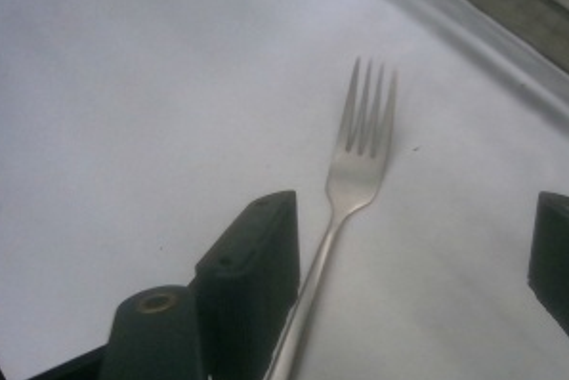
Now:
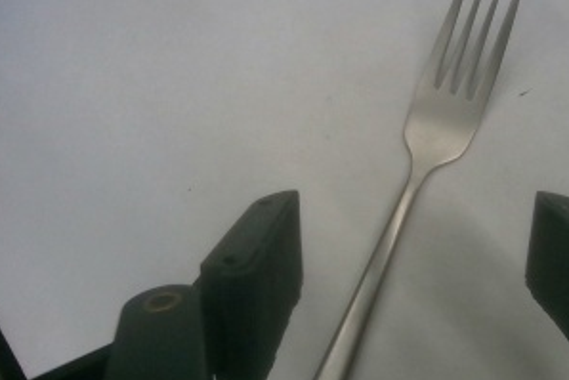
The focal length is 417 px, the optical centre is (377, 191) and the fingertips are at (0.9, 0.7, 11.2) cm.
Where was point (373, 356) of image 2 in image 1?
[310, 372]
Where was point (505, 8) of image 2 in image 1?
[386, 94]
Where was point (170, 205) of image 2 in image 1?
[145, 262]
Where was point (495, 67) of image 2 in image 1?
[388, 133]
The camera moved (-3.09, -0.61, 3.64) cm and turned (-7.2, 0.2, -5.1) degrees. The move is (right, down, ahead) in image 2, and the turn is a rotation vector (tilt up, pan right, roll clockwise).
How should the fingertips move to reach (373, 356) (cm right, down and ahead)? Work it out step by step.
Same point in image 1: (310, 372)
Lens distortion: small
Corrected for the turn = (310, 372) rotated by (7.2, -0.2, 5.1) degrees = (299, 306)
Shift in x = 299 − 373 = -74 px
Pixels from centre = 299 − 377 = -78 px
Depth = (focal length × move right − pixels from centre × move ahead) ÷ shift = (417 × (-3.09) − (-78) × 3.64) ÷ (-74) = (-1288.53 − (-283.92)) ÷ (-74) = -1004.61 ÷ (-74) = 13.6 cm
Right of the camera = (x − centre x) × depth ÷ focal length = (373 − 377) × 13.6 ÷ 417 = -0.1 cm
Down from the camera = (y − centre y) × depth ÷ focal length = (356 − 191) × 13.6 ÷ 417 = 5.4 cm
Offset = (right, down, depth) − fingertips = (-0.1, 5.4, 13.6) − (0.9, 0.7, 11.2) = (-1.0, 4.7, 2.4) cm
Would the fingertips close on that exact spot? no
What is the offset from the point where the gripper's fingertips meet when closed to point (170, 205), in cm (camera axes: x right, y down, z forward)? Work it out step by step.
Same point in image 1: (145, 262)
Lens distortion: small
Corrected for the turn = (145, 262) rotated by (7.2, -0.2, 5.1) degrees = (142, 188)
Shift in x = 142 − 170 = -28 px
Pixels from centre = 142 − 377 = -235 px
Depth = (focal length × move right − pixels from centre × move ahead) ÷ shift = (417 × (-3.09) − (-235) × 3.64) ÷ (-28) = (-1288.53 − (-855.4)) ÷ (-28) = -433.13 ÷ (-28) = 15.5 cm
Right of the camera = (x − centre x) × depth ÷ focal length = (170 − 377) × 15.5 ÷ 417 = -7.7 cm
Down from the camera = (y − centre y) × depth ÷ focal length = (205 − 191) × 15.5 ÷ 417 = 0.5 cm
Offset = (right, down, depth) − fingertips = (-7.7, 0.5, 15.5) − (0.9, 0.7, 11.2) = (-8.6, -0.2, 4.3) cm
Would the fingertips close on that exact spot? no
